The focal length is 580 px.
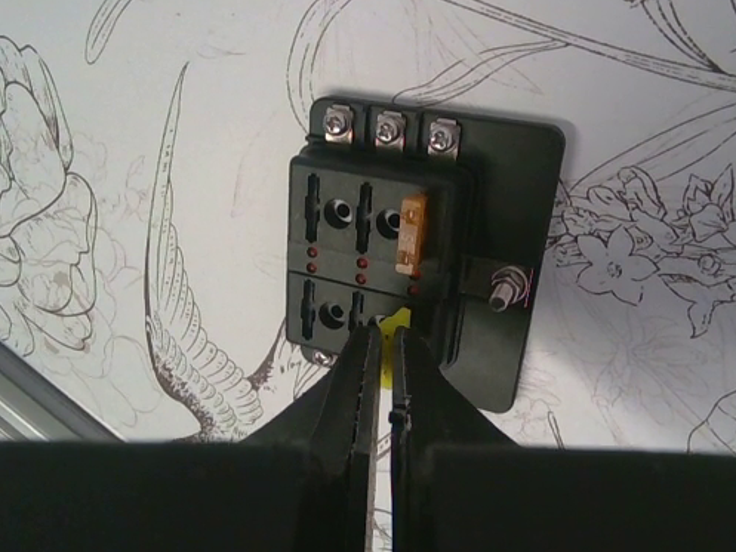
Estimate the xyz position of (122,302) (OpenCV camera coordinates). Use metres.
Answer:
(-0.094, 0.010, 0.226)

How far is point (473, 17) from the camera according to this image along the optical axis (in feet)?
0.477

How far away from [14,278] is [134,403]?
0.236ft

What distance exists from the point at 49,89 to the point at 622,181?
190mm

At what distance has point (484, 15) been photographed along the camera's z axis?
0.474 ft

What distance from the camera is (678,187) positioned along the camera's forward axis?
14.0 centimetres

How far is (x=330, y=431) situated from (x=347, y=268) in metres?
0.082

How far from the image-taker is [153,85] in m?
0.188

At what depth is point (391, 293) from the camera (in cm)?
15.7

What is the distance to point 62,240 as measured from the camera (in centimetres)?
22.7

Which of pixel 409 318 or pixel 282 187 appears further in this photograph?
pixel 282 187

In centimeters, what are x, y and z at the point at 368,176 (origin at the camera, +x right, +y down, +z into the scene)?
(0.0, -2.5, 14.9)

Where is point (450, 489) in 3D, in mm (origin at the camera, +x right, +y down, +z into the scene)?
(5, 13, 36)

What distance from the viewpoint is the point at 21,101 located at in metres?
0.212

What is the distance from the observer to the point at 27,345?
25.7cm

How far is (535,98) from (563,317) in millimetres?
61

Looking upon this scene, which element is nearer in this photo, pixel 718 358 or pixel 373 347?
pixel 373 347

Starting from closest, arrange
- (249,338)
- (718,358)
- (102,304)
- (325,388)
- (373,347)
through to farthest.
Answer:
(325,388) < (373,347) < (718,358) < (249,338) < (102,304)

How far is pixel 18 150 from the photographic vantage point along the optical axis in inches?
8.68

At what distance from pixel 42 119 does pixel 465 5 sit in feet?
0.512

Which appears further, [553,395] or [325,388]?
[553,395]

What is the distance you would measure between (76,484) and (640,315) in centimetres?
15.0

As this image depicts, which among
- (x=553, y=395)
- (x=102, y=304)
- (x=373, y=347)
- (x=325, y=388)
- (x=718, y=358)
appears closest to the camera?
(x=325, y=388)
